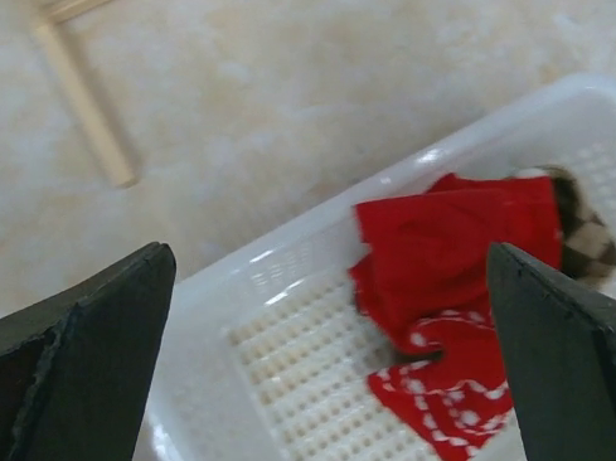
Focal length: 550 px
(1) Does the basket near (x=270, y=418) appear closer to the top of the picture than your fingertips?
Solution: no
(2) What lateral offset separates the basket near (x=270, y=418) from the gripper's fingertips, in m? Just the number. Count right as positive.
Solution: -0.04
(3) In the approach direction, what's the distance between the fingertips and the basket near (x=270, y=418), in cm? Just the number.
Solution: 4
